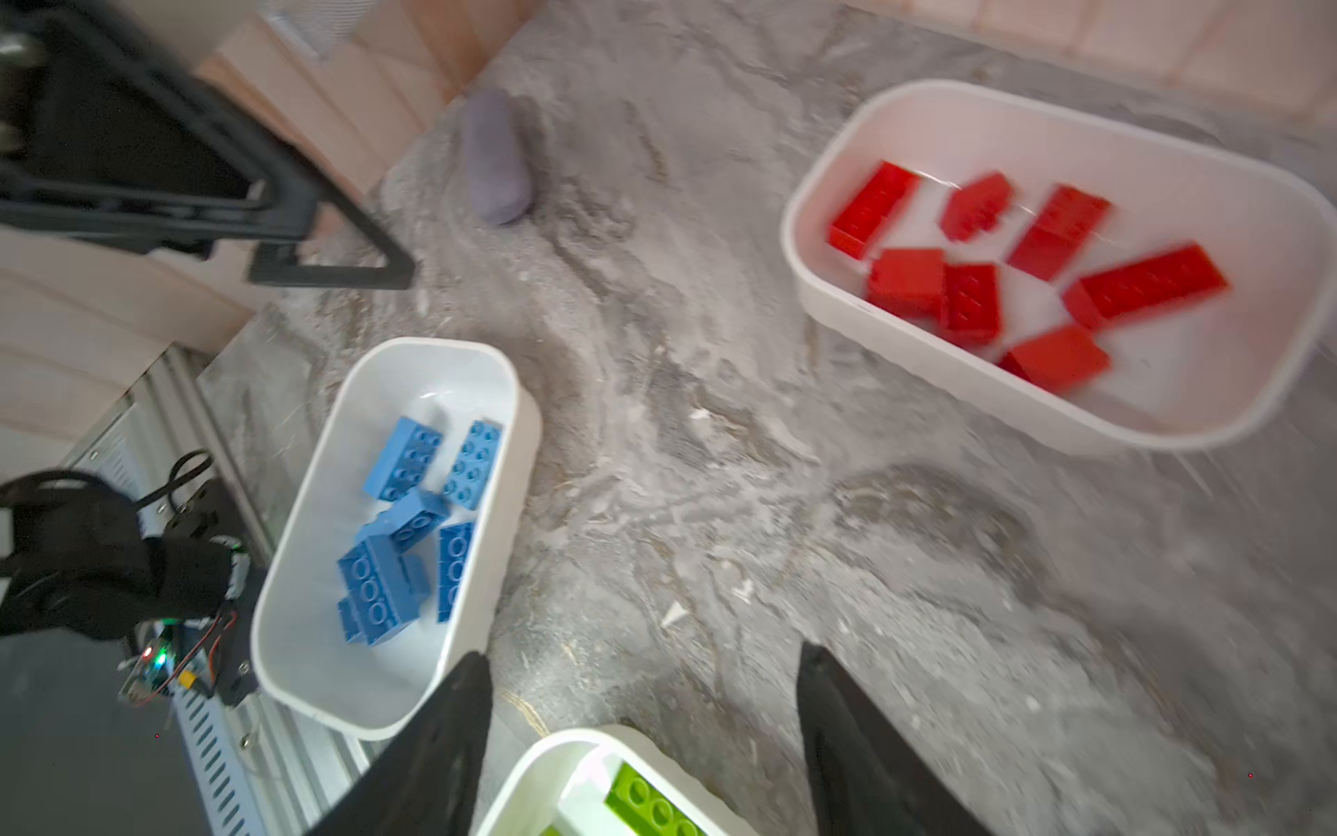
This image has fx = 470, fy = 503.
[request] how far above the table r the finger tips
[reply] About 22.8 cm.
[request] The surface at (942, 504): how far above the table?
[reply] About 0.0 cm.
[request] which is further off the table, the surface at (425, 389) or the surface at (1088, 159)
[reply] The surface at (1088, 159).
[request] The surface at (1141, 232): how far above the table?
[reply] About 1.9 cm.
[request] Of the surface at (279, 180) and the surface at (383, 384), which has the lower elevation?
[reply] The surface at (383, 384).
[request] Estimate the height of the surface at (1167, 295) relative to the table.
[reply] About 2.4 cm.
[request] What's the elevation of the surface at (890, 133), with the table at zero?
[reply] About 4.1 cm.
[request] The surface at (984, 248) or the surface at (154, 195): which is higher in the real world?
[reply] The surface at (154, 195).
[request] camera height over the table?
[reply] About 33.0 cm.
